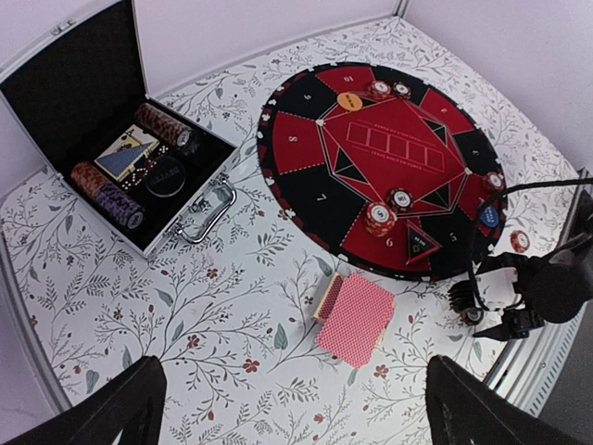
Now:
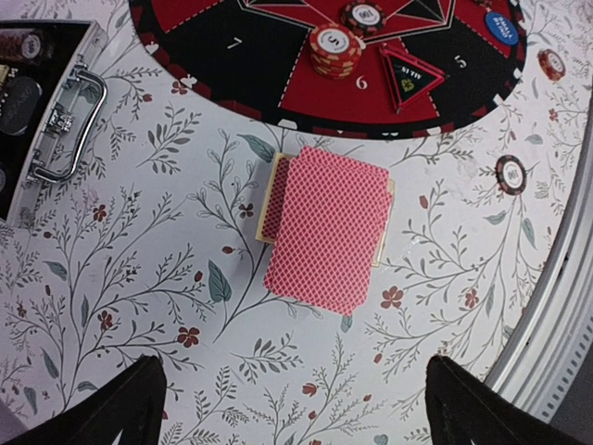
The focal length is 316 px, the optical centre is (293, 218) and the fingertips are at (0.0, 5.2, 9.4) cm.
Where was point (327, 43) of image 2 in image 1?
[376, 214]
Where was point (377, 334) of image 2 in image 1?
[368, 391]
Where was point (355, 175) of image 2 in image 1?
[376, 294]
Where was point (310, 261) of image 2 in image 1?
[344, 333]
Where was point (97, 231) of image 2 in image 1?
[207, 284]
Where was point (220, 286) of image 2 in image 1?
[282, 340]
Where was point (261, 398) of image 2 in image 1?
[286, 417]
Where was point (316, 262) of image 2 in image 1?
[346, 335]
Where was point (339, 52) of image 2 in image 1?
[382, 222]
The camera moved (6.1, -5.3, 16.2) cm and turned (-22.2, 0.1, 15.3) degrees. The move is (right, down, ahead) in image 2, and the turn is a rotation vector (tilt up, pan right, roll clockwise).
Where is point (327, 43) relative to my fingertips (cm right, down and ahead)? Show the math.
In image 1: (376, 214)
Lens distortion: significant, but it mostly cancels in the depth
Corrected for the turn = (376, 214) rotated by (22.2, -0.1, -15.3) degrees = (362, 61)
Disparity in x = 362 - 327 = 35 px
Pixels from centre = 362 - 293 = 69 px
Depth = (focal length * move right - pixels from centre * move ahead) / disparity = (316 * 6.1 - 69 * 16.2) / 35 = (1927.6 - 1117.8) / 35 = 809.8 / 35 = 23.1 cm
Right of the camera ~ 2.8 cm
Down from the camera ~ -14.3 cm
From the fingertips = (right, down, depth) - fingertips = (2.8, -14.3, 23.1) - (0.0, 5.2, 9.4) = (2.8, -19.5, 13.7) cm
Between the fingers? no
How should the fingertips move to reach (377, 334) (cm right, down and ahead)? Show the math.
In image 1: (368, 391)
Lens distortion: too large to triangulate
Depth by eye ~ 23.3 cm
Right of the camera ~ 6.6 cm
Down from the camera ~ 9.2 cm
From the fingertips = (right, down, depth) - fingertips = (6.6, 9.2, 23.3) - (0.0, 5.2, 9.4) = (6.6, 4.0, 13.9) cm
Between the fingers? no
